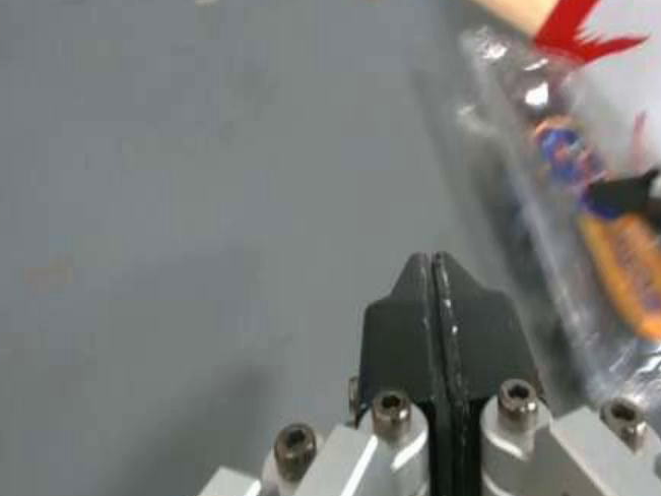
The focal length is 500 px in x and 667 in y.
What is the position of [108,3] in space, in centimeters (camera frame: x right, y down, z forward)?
(-8.8, -7.3, 20.6)

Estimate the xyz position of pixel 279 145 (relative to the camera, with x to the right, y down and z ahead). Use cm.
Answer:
(-2.0, -3.1, 20.7)

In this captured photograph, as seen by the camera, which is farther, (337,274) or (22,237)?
(337,274)

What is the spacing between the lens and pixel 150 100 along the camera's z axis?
0.187 metres

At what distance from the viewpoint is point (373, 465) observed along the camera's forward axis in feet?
0.254

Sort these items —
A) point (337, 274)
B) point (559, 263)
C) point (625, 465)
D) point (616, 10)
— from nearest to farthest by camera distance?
point (625, 465)
point (337, 274)
point (559, 263)
point (616, 10)

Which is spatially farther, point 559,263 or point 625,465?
point 559,263

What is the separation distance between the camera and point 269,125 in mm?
211

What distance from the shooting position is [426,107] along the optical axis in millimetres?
286

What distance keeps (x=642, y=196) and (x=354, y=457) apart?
0.254 m

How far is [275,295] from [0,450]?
7.7 cm

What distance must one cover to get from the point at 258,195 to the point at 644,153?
0.331m

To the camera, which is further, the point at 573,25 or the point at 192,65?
the point at 573,25

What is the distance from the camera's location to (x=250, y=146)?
0.651ft

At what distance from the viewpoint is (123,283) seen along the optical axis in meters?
0.145

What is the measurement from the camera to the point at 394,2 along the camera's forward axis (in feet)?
1.137

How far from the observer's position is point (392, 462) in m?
0.084

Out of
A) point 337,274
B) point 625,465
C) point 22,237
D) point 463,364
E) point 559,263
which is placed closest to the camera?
point 625,465

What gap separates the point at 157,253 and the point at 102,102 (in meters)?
0.052

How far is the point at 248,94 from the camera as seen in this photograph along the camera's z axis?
0.706ft

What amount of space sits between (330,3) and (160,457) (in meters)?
0.233

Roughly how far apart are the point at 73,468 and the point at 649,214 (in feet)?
0.921

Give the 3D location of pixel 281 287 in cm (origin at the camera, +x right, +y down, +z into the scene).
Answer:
(-1.6, 1.0, 16.8)
